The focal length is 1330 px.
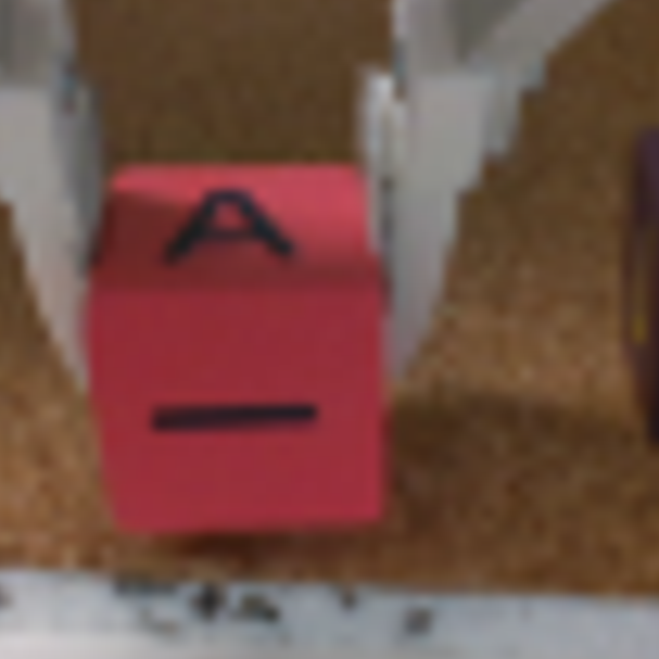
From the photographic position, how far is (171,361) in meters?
0.171

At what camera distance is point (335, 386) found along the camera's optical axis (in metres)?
0.174

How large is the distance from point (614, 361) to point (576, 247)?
43 millimetres

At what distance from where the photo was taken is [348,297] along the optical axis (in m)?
0.164

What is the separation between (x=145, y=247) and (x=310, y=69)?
21.0cm

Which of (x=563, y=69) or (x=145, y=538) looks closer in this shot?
(x=145, y=538)

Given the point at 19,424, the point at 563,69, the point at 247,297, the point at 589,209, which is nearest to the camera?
the point at 247,297

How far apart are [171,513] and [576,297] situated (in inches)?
3.79

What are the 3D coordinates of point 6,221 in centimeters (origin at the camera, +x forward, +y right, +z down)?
(29.2, -7.2, -2.4)

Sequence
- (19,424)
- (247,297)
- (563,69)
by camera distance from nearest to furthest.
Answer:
(247,297) < (19,424) < (563,69)

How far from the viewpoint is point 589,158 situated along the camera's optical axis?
30.3 cm

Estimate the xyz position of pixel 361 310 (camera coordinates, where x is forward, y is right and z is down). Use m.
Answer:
(0.165, 0.004, -0.002)

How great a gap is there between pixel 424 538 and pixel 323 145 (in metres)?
0.150

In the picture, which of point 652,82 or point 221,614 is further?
point 652,82

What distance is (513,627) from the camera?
0.185m

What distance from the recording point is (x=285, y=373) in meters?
0.172

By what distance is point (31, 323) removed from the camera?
0.823ft

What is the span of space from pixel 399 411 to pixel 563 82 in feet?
0.517

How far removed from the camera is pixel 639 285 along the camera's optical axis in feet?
0.675

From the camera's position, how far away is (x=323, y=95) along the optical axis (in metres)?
0.353

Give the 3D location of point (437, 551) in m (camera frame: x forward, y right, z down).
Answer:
(0.188, 0.015, 0.031)

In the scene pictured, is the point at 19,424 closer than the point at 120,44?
Yes

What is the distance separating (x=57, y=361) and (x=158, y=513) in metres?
0.060
